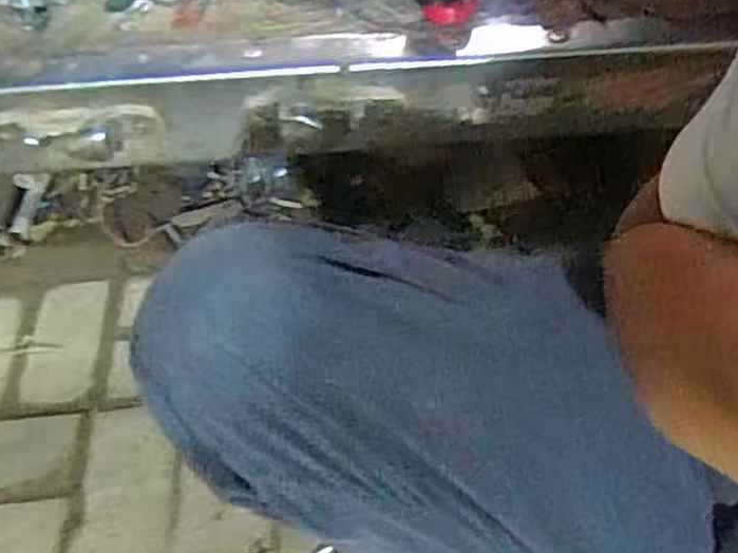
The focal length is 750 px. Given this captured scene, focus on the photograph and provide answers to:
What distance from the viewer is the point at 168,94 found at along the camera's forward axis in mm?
731

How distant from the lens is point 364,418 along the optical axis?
352mm

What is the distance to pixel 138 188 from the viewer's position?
3.430 feet

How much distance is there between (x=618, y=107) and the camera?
0.755 meters

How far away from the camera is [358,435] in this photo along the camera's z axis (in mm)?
353

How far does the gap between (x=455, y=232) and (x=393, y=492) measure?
0.654 metres

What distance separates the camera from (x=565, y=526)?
35.8 cm

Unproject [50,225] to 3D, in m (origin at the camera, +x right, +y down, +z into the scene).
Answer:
(-0.407, -0.064, 1.003)

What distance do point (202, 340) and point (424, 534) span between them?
5.77 inches

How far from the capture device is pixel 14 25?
764 millimetres

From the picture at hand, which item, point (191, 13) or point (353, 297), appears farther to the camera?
point (191, 13)

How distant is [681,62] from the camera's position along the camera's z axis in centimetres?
72.0

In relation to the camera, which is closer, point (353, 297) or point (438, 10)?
point (353, 297)

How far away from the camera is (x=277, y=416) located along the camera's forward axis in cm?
35.0

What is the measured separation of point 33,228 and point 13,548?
426mm

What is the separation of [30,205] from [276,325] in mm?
794

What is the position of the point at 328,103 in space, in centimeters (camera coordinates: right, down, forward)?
(-3.6, -16.5, 73.6)

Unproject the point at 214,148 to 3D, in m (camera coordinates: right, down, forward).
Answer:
(-0.153, -0.128, 0.779)

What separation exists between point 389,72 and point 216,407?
462 millimetres

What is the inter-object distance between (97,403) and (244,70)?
0.395 metres
